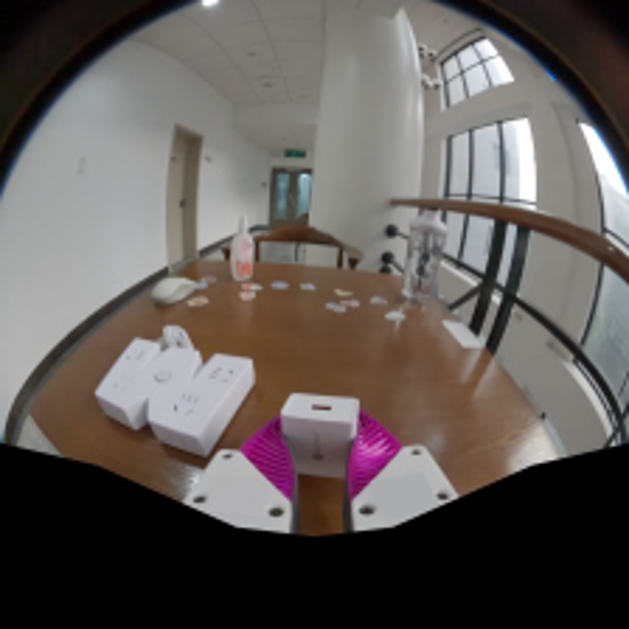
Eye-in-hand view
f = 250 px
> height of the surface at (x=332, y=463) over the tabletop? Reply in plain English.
Its height is 2.1 inches.
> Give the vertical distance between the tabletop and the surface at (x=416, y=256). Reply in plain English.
It's 4.1 inches up.
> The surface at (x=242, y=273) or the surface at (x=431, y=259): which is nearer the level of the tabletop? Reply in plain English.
It's the surface at (x=242, y=273).
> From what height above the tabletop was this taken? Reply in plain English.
The camera is at 7.2 inches.
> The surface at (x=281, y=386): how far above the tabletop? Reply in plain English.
Its height is 0.0 inches.
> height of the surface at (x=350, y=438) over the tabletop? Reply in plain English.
Its height is 3.0 inches.
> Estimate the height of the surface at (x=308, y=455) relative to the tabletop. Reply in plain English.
Its height is 2.2 inches.
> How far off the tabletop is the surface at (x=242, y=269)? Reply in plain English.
It's 1.2 inches up.
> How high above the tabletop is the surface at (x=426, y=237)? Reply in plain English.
It's 5.9 inches up.
